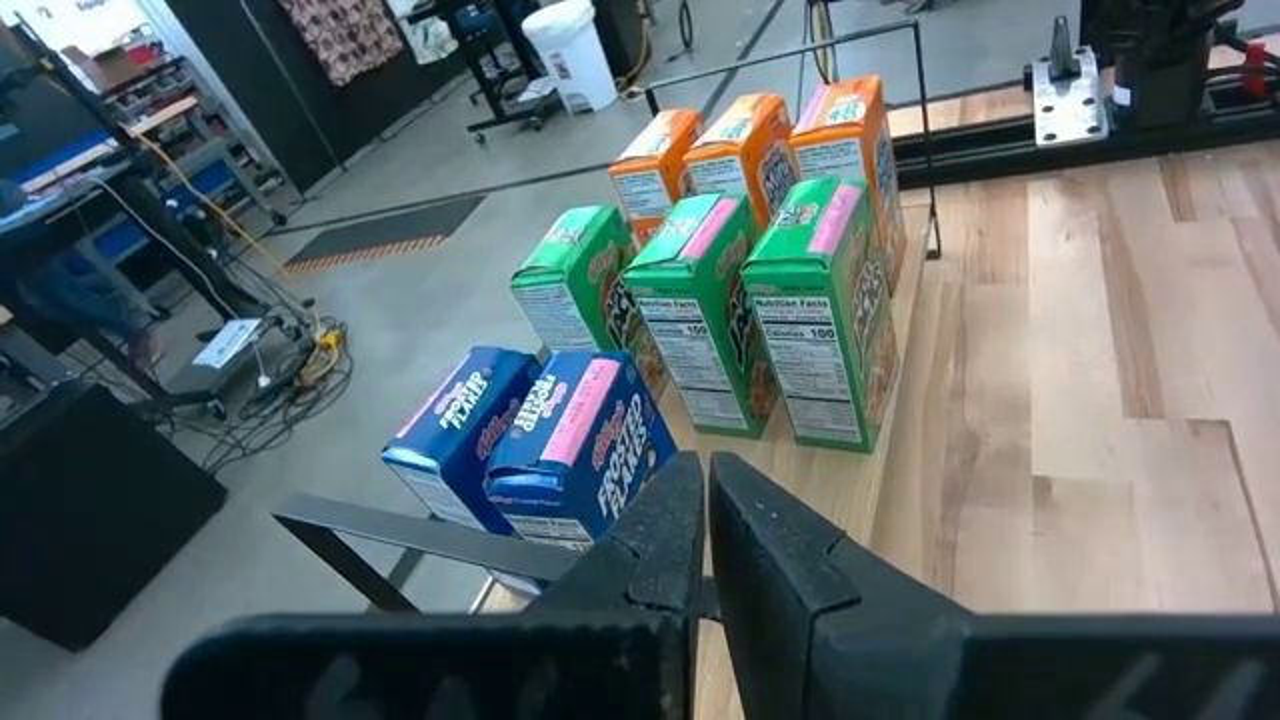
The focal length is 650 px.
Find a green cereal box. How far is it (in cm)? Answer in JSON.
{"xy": [815, 273], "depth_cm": 27.4}
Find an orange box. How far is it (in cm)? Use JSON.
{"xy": [843, 143], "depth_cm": 36.2}
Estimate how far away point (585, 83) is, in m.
3.981
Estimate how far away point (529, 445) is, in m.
0.247
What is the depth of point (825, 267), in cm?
27.2
